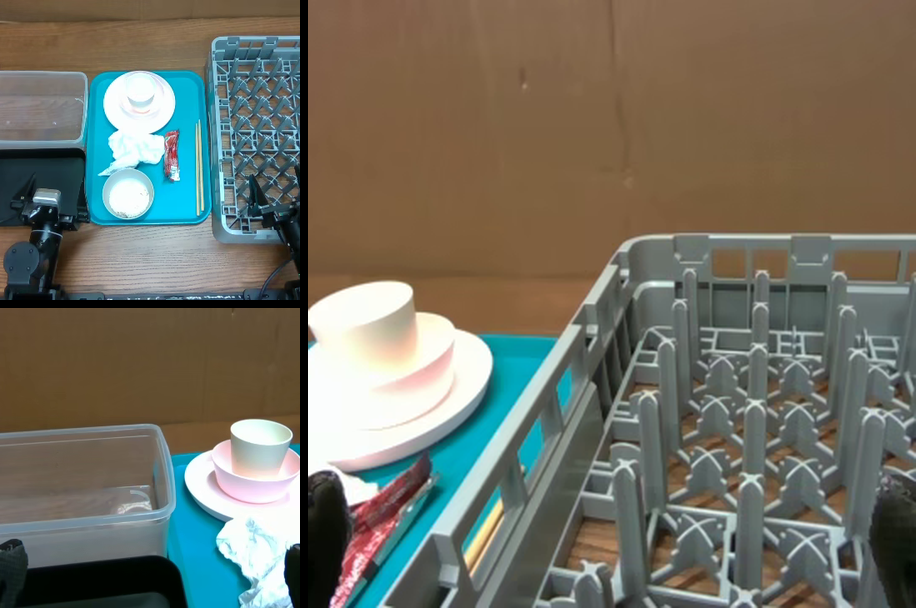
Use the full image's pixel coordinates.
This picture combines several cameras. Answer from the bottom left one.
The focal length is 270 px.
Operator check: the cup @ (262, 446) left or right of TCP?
Right.

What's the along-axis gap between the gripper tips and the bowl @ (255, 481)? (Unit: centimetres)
Around 21.4 centimetres.

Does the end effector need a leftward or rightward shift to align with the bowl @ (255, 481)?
Right.

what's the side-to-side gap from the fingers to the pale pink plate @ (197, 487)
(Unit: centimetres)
Right 5.6 centimetres.

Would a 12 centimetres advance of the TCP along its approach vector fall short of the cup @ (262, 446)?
Yes.

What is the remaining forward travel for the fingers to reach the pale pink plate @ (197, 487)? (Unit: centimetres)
Around 24.8 centimetres.

